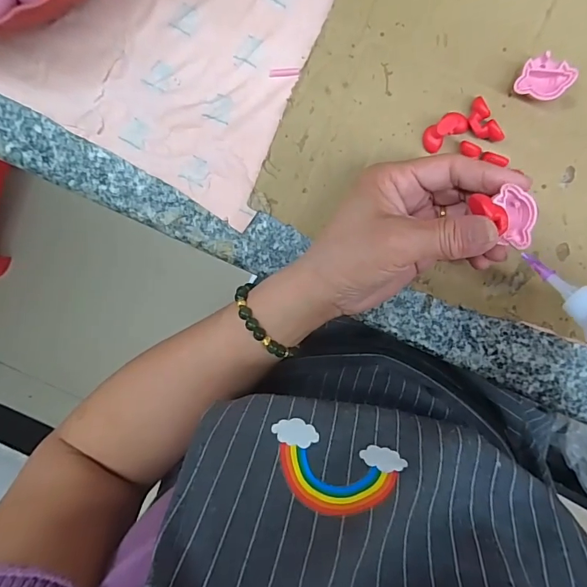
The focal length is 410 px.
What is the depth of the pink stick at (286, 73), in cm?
28.2
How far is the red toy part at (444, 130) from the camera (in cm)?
27.0
